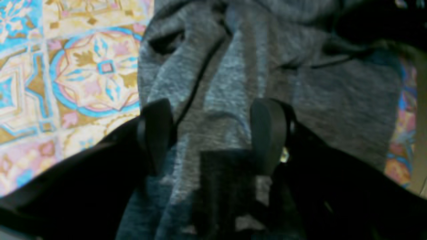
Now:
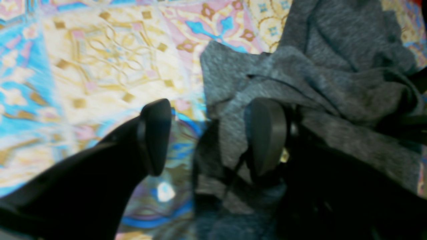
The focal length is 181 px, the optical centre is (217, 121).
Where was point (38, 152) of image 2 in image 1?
[22, 60]
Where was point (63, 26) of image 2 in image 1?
out of view
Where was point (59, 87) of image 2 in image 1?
[45, 18]
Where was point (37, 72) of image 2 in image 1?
[32, 9]
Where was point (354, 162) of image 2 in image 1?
on the gripper
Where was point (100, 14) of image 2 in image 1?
out of view
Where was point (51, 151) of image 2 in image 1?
[31, 60]
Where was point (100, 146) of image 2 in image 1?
on the gripper
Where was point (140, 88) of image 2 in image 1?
[107, 19]
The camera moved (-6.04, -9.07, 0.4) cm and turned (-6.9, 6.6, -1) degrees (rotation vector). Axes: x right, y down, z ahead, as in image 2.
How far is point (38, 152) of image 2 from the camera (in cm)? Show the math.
Same point in image 1: (22, 60)
Lens distortion: too large to triangulate
Depth ≈ 11.8 cm
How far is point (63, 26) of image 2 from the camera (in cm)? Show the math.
Same point in image 1: out of view, so can't triangulate
Depth ≈ 13.6 cm
